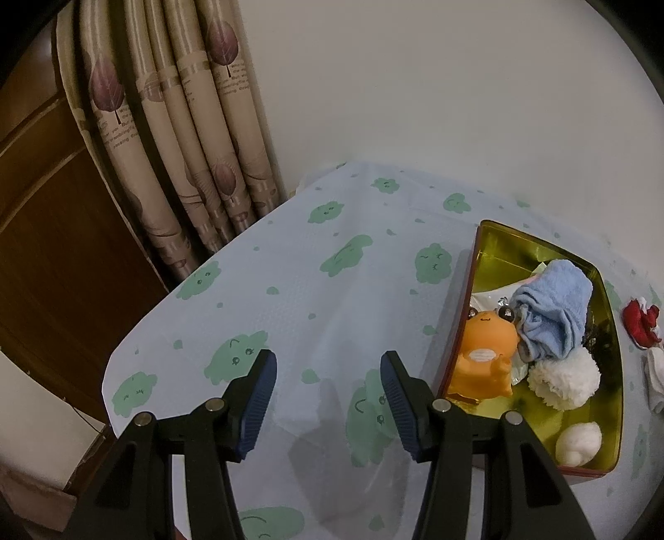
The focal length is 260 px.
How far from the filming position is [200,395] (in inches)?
7.17

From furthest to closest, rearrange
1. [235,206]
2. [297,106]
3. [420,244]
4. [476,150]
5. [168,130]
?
[235,206], [297,106], [168,130], [476,150], [420,244]

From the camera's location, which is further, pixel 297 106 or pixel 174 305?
pixel 297 106

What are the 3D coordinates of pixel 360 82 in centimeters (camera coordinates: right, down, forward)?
(6.3, -39.1, 37.3)

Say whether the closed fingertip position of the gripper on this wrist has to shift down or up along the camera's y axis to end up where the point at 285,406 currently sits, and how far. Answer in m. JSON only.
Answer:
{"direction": "down", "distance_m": 0.053}

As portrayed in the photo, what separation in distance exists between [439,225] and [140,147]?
0.586 metres

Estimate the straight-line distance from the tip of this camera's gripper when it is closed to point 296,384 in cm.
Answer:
7.2

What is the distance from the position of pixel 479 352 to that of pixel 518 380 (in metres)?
0.062

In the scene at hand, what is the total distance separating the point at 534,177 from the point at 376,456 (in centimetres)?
47.3

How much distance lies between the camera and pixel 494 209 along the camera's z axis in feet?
1.104

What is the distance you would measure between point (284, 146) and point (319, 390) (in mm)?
619

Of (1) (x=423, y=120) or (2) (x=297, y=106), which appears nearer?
(1) (x=423, y=120)

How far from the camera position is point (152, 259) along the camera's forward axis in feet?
1.708

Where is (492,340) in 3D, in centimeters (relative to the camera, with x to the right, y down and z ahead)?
(11.5, 3.8, 14.9)

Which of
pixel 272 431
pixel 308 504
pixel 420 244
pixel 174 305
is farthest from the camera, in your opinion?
pixel 420 244

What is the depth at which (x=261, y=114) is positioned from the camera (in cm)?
54.9

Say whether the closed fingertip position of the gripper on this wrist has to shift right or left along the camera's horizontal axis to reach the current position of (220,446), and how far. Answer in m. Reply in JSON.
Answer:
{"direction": "left", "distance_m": 0.032}

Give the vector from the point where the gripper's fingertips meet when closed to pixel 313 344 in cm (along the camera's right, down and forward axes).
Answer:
(-1.2, 1.4, 8.1)

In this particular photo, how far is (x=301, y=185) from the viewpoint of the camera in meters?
0.665

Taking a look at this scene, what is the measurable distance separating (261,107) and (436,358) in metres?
0.681

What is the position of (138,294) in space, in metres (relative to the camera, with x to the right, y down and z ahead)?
(-0.441, 0.018, 0.479)

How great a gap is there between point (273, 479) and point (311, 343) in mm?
116

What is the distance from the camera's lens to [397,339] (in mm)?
211

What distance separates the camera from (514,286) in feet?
0.640

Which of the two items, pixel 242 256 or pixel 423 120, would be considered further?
pixel 423 120

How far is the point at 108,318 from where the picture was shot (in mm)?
424

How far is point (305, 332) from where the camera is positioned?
0.727 feet
